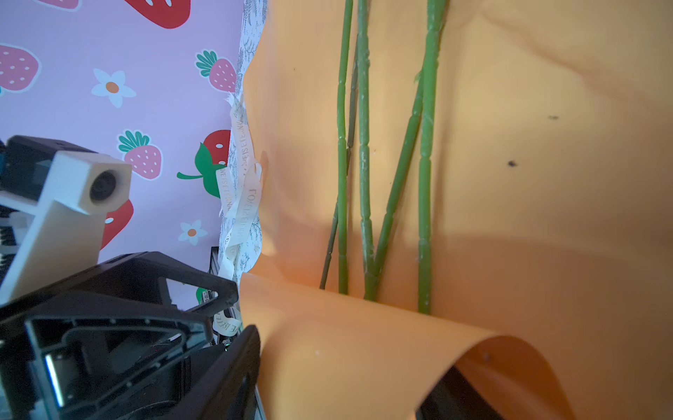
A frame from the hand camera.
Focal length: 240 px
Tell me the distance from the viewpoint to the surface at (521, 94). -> About 8.5 centimetres from the camera.
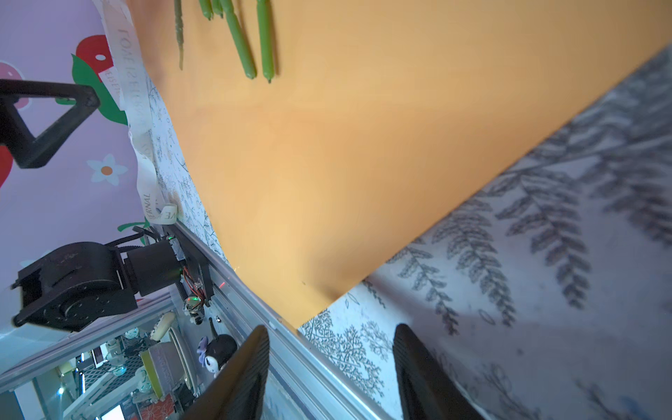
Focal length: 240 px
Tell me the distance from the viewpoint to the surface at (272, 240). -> About 15.9 centimetres from the camera.
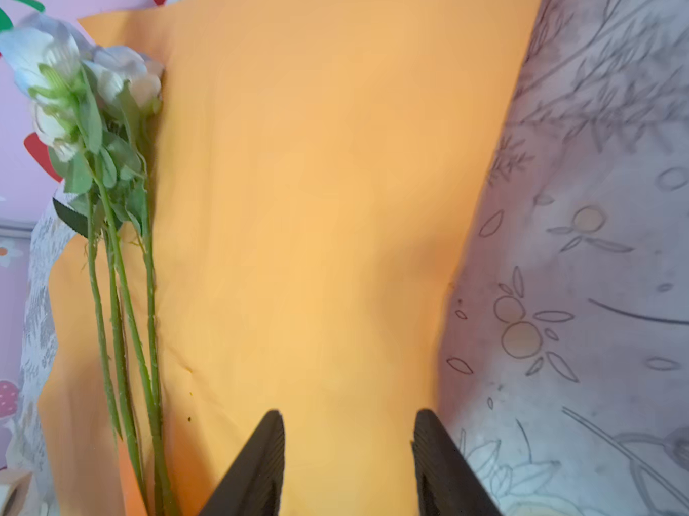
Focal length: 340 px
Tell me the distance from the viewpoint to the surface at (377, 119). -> About 16.2 centimetres from the camera.
